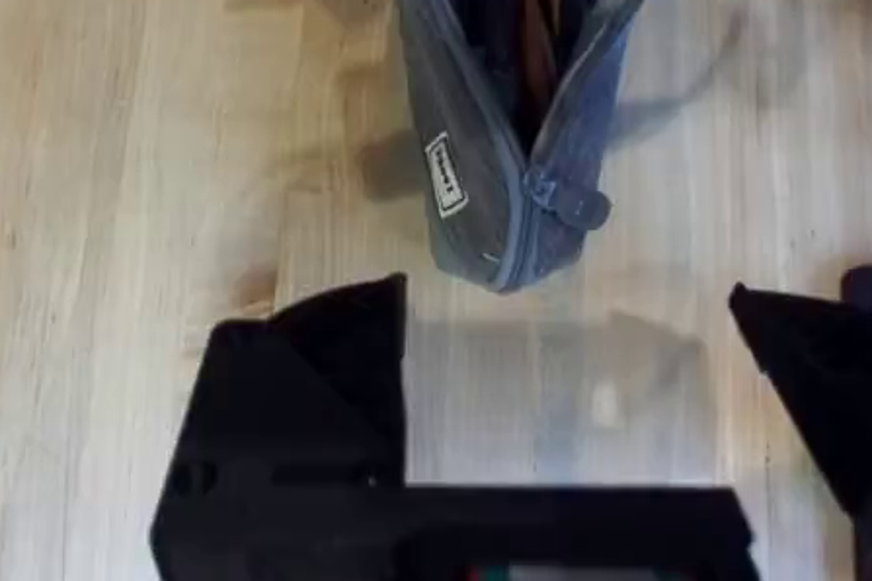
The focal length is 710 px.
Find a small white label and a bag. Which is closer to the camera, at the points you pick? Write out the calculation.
Small white label: pixel (447, 190), depth ~ 33.7 cm
Bag: pixel (517, 201), depth ~ 29.8 cm
Compare the depths: 29.8 < 33.7
Answer: bag
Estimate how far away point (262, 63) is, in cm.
39.7
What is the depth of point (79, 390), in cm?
37.1
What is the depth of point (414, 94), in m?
0.359
